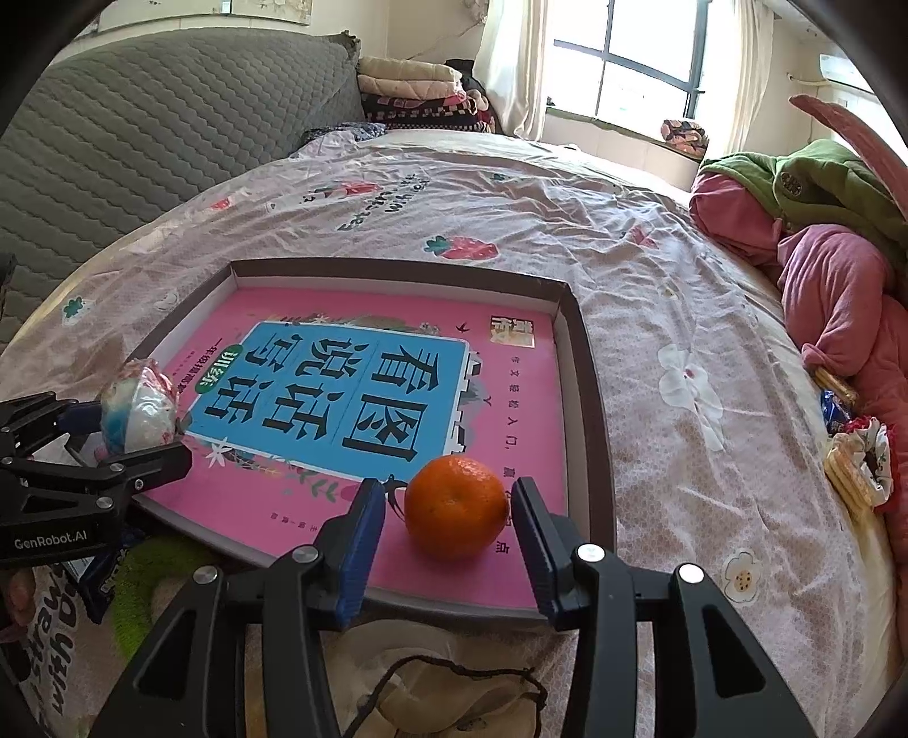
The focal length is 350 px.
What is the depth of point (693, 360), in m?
0.242
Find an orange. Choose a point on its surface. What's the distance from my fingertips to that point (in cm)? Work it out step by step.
Where the fingertips would meet: pixel (453, 493), depth ≈ 12.9 cm
Orange: pixel (455, 503), depth ≈ 11.5 cm
Ahead = object depth - fingertip depth = 11.5 - 12.9 = -1.4 cm
Right of the fingertips ≈ 0.0 cm
Down from the fingertips ≈ 0.0 cm
Distance = √(ahead² + right² + down²) = √((-1.4)² + 0.0² + 0.0²) = 1.4 cm
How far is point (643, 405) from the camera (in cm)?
20.2
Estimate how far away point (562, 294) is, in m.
0.242
